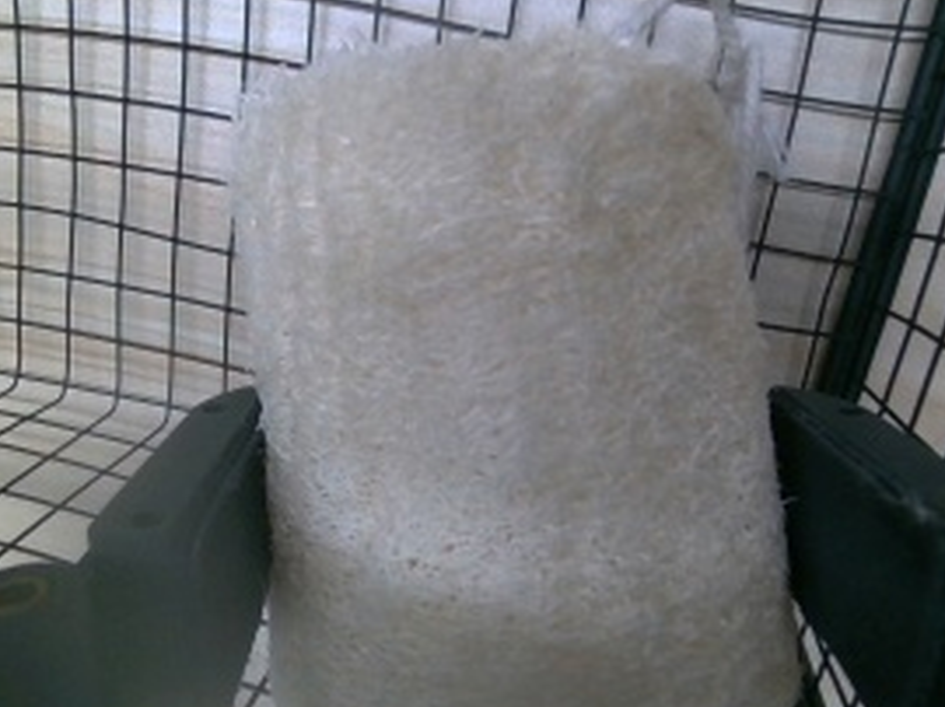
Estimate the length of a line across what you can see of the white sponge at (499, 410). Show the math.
True size ≈ 5.4 cm
Edges: (268, 432), (763, 387)
Size in the image = sqrt((763 - 268)^2 + (432 - 387)^2) = 497 px
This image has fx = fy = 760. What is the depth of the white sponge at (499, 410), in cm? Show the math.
Distance from the camera = focal length * true size / size in the image = 760 * 5.4 / 497 = 8.3 cm
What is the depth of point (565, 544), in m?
0.08
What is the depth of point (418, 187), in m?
0.07
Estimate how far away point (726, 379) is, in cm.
8.0
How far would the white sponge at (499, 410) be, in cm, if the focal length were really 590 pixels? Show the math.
Distance from the camera = focal length * true size / size in the image = 590 * 5.4 / 497 = 6.4 cm
